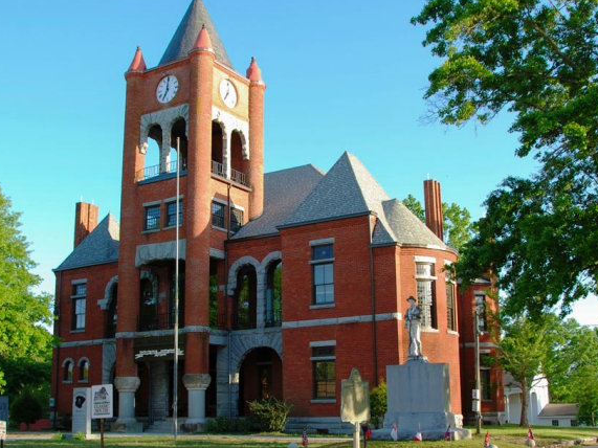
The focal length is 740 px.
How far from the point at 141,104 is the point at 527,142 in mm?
29574

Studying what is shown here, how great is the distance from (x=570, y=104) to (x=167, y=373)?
29.2 metres

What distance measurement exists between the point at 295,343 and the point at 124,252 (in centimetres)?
1191

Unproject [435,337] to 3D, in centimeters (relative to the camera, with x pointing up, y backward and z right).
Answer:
(-540, -3555, 646)

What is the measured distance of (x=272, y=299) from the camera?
40.2m

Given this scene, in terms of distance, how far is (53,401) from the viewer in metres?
46.9

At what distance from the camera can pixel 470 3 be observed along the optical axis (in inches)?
785

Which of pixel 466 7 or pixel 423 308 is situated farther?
pixel 423 308

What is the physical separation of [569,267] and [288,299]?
65.1 ft

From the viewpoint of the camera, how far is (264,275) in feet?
130

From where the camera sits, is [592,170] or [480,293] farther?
[480,293]

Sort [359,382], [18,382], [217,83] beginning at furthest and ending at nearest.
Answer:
[18,382], [217,83], [359,382]

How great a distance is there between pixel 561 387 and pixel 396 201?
1668 inches

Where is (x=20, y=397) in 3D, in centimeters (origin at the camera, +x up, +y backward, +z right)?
(-1103, -4656, -1772)

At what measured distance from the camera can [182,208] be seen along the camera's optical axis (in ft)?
132

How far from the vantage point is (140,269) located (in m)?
41.8

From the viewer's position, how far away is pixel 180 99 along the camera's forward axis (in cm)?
4217

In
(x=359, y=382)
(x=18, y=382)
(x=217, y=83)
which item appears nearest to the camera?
(x=359, y=382)

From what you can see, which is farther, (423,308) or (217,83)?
(217,83)

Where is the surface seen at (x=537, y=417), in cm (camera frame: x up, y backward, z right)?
(-1949, -7598, 2406)

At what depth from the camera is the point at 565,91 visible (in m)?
21.7

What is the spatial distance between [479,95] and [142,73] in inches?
1088

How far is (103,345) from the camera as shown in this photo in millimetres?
45460
